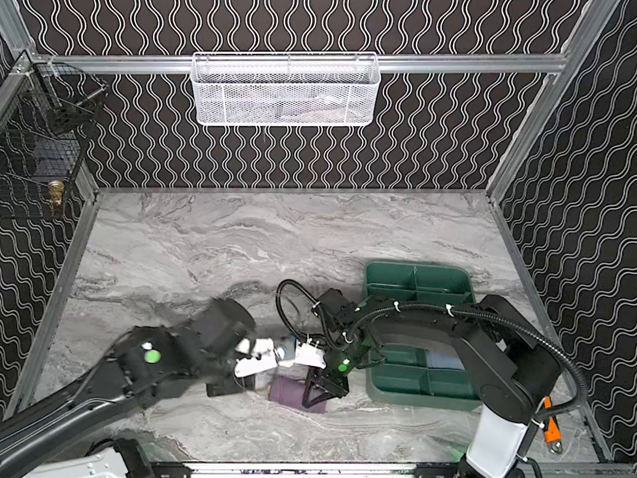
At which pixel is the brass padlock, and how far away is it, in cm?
(55, 186), 83.5 cm
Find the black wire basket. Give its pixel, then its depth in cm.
(28, 154), 95.0 cm
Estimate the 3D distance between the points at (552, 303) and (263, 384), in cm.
72.1
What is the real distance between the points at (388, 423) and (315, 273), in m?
0.374
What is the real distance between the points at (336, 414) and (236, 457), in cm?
21.2
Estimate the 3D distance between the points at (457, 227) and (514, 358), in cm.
71.2
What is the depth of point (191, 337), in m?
0.531
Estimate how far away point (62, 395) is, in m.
0.456
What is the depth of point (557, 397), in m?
0.867
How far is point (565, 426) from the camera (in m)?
0.832
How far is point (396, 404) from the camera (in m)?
0.858
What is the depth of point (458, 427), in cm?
82.8
